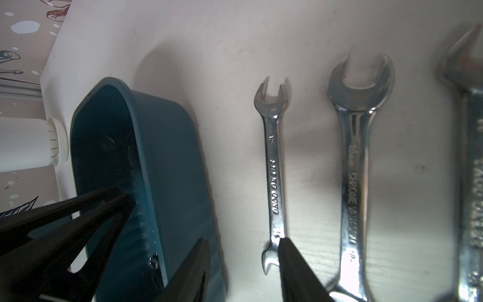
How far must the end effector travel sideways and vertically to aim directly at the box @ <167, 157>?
5.9 cm to the left; 2.3 cm up.
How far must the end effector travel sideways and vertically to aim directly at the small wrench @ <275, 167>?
2.5 cm to the right; 1.8 cm up.
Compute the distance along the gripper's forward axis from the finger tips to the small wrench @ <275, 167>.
5.0 cm.
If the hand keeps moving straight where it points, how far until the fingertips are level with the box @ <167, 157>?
5.5 cm.
